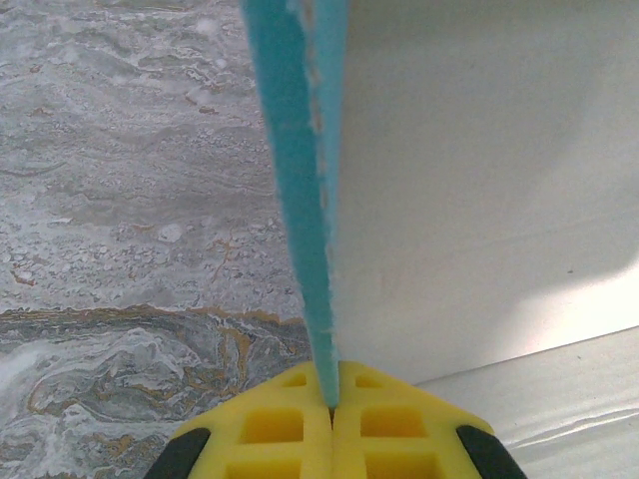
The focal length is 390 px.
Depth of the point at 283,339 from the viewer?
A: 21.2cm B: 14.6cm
B: 14.6cm
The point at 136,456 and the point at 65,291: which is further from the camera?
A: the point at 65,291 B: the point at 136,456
A: the point at 65,291
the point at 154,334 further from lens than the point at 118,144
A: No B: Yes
A: No
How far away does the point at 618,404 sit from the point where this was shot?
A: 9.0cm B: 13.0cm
B: 13.0cm
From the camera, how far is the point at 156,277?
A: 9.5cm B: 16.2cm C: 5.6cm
B: 16.2cm
